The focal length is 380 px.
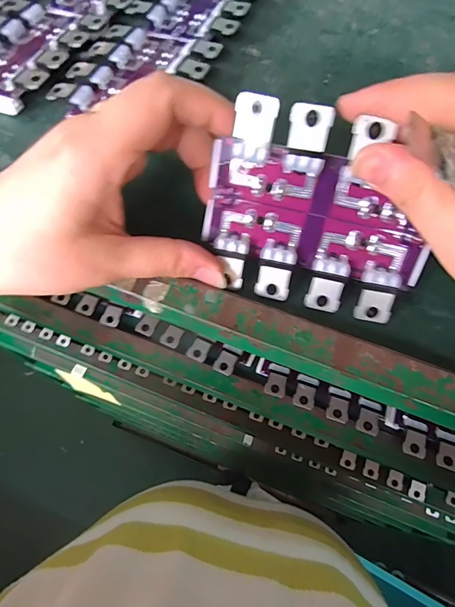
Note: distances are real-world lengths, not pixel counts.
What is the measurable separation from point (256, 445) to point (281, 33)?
0.489m

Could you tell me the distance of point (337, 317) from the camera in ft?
0.629

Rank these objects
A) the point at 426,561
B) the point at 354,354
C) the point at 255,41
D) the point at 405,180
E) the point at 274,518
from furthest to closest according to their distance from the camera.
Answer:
the point at 426,561 → the point at 255,41 → the point at 274,518 → the point at 354,354 → the point at 405,180

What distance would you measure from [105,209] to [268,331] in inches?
3.57

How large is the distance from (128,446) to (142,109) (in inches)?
58.37

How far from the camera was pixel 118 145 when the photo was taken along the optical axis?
5.66 inches

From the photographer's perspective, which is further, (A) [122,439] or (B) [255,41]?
(A) [122,439]

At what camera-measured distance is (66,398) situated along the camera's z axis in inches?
56.19

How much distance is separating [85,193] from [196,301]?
0.070 metres

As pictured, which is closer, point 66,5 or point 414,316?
point 414,316

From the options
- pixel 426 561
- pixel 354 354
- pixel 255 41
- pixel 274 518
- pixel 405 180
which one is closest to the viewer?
pixel 405 180

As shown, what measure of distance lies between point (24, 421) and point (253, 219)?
58.24 inches

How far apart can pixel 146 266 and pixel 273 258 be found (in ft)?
0.203

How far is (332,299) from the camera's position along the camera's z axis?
188 mm

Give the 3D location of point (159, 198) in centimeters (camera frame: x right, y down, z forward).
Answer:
(-4.2, -6.6, 23.7)

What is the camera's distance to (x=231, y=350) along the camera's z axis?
0.310 m

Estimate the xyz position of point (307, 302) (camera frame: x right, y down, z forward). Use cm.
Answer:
(4.1, -0.1, 19.1)

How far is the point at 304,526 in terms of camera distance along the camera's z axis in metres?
0.272

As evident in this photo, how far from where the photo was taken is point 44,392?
4.607ft

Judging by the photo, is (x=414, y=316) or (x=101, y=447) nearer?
(x=414, y=316)

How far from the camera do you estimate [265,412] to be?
0.304 metres

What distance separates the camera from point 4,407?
134.2cm

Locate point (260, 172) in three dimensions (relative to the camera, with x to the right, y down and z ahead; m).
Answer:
(0.015, -0.061, 0.175)
